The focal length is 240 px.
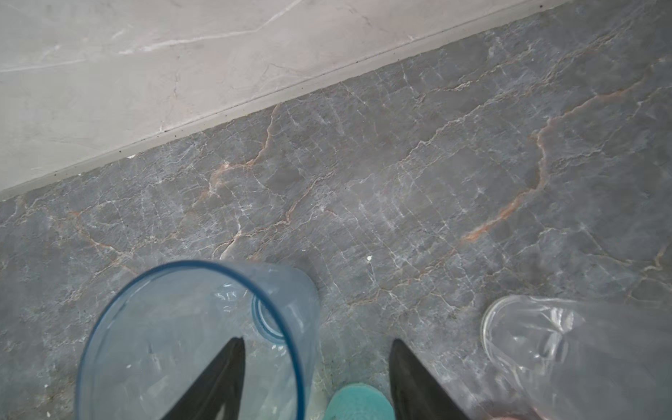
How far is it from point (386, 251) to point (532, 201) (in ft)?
0.414

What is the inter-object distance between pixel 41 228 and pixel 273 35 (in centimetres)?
31.2

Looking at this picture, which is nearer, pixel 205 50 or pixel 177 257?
pixel 205 50

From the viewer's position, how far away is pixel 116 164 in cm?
24.2

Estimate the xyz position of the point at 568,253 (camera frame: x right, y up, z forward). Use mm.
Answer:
(184, -32, 210)

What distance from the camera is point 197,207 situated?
0.231 metres

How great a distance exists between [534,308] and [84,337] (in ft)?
1.338

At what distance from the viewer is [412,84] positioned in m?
0.236

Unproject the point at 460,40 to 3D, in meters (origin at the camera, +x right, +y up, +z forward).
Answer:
(0.116, 0.149, 0.239)

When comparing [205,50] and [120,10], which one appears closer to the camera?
[120,10]

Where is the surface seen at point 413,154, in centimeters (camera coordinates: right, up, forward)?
(6.9, 4.7, 22.7)

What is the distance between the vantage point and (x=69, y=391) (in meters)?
0.213

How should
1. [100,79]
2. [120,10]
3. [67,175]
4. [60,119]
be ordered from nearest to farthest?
1. [120,10]
2. [100,79]
3. [60,119]
4. [67,175]

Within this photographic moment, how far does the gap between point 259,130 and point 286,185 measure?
0.201 ft

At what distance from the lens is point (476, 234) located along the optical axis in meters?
0.215

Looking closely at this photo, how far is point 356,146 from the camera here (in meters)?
0.231

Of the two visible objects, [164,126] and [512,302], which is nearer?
[512,302]

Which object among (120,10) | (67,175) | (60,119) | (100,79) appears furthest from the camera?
(67,175)

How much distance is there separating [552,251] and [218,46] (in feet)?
1.025

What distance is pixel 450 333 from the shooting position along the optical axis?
0.205 m

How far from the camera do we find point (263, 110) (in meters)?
0.241

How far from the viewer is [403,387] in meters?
0.083

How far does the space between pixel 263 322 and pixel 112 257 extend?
17.0cm
